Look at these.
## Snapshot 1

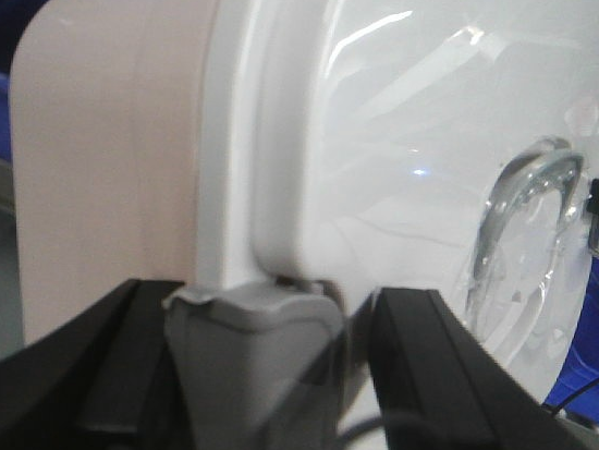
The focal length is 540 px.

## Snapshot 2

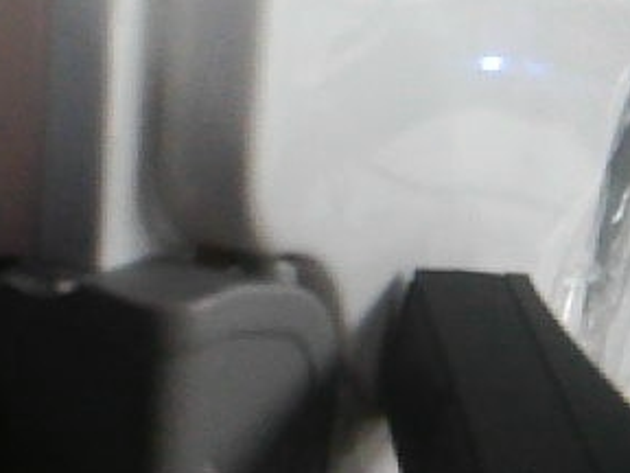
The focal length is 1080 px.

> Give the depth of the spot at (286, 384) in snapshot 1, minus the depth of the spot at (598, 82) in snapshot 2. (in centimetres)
-5 centimetres
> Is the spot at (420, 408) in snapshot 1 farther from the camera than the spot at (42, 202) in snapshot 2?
no
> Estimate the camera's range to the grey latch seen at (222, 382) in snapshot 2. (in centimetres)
roughly 9 centimetres
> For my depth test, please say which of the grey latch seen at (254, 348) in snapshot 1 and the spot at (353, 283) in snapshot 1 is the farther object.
the spot at (353, 283) in snapshot 1
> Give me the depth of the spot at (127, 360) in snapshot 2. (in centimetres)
roughly 9 centimetres
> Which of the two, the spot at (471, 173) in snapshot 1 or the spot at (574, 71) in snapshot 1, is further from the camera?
the spot at (574, 71) in snapshot 1
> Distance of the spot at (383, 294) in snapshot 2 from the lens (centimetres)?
roughly 12 centimetres
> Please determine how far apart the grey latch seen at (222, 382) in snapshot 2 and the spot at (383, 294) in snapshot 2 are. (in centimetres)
roughly 3 centimetres
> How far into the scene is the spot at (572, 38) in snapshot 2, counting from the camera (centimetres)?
roughly 14 centimetres
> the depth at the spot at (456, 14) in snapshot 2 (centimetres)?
roughly 12 centimetres
